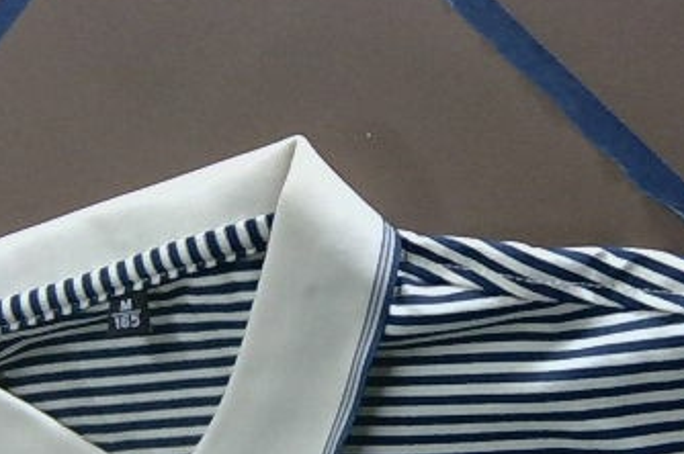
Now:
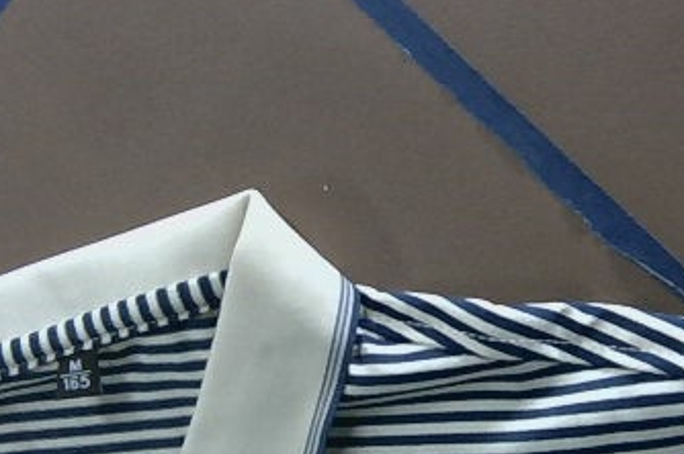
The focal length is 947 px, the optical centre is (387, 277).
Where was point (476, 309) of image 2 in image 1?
[514, 252]
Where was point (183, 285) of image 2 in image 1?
[230, 227]
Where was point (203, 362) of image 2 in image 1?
[249, 303]
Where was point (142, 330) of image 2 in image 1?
[190, 271]
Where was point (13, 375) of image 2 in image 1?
[65, 314]
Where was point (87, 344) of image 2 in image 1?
[137, 285]
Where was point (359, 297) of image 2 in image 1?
[400, 241]
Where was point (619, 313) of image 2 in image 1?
[653, 258]
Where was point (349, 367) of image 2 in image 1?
[389, 307]
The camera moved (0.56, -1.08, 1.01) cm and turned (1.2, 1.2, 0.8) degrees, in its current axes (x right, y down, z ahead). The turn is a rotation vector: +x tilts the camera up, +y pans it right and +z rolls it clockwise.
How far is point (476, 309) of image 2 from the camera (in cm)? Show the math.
Same point in image 1: (514, 252)
Lens distortion: small
Corrected for the turn = (514, 252) rotated by (-1.2, -1.2, -0.8) degrees = (494, 270)
Parallax in y = 270 - 309 = -39 px
Pixels from centre = 270 - 277 = -7 px
Depth = (focal length * move down - pixels from centre * move ahead) / parallax = (947 * (-1.08) - (-7) * 1.01) / (-39) = (-1022.76 - (-7.07)) / (-39) = -1015.69 / (-39) = 26.0 cm
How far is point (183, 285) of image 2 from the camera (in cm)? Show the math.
Same point in image 1: (230, 227)
Lens distortion: small
Corrected for the turn = (230, 227) rotated by (-1.2, -1.2, -0.8) degrees = (209, 249)
Parallax in y = 249 - 285 = -36 px
Pixels from centre = 249 - 277 = -28 px
Depth = (focal length * move down - pixels from centre * move ahead) / parallax = (947 * (-1.08) - (-28) * 1.01) / (-36) = (-1022.76 - (-28.28)) / (-36) = -994.48 / (-36) = 27.6 cm
